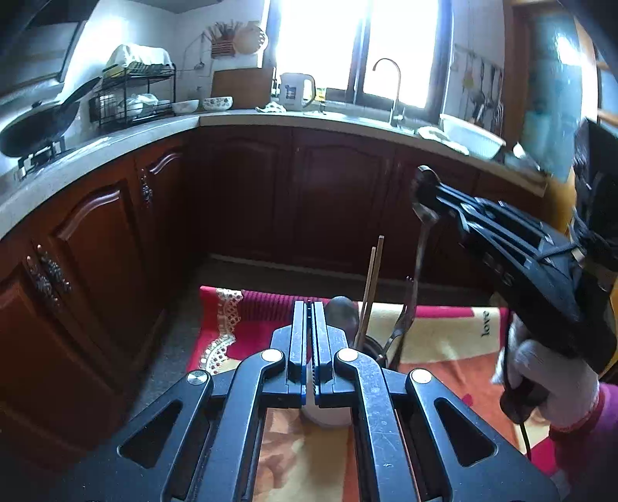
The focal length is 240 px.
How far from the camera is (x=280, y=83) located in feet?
3.33

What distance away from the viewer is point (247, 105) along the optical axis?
1187 millimetres

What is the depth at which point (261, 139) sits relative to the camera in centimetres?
85.2

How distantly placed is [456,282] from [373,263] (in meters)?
1.20

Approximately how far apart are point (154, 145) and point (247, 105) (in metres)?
0.80

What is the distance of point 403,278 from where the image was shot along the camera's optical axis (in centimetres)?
118.7

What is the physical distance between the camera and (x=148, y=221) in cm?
66.4

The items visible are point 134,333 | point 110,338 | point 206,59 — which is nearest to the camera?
point 110,338

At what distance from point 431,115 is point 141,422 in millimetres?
1696

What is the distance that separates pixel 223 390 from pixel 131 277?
2.444 feet

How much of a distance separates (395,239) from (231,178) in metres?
0.78

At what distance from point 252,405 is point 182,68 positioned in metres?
1.79

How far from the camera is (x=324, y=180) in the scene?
934 millimetres

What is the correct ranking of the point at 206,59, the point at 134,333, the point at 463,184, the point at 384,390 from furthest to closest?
the point at 206,59
the point at 463,184
the point at 134,333
the point at 384,390

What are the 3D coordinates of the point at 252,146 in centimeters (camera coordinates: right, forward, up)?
(-21.2, 87.0, 42.6)

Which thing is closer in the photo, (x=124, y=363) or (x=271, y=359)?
(x=271, y=359)

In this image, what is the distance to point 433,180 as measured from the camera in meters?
0.15

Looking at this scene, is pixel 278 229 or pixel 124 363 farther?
pixel 278 229

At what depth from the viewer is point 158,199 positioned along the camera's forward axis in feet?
2.29

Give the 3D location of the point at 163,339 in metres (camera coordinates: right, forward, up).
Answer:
(-0.572, 0.790, -0.348)

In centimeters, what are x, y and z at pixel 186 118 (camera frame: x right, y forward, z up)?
(-45.5, 72.0, 51.0)

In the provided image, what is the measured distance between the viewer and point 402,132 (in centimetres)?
78.8

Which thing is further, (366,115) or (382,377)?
(366,115)
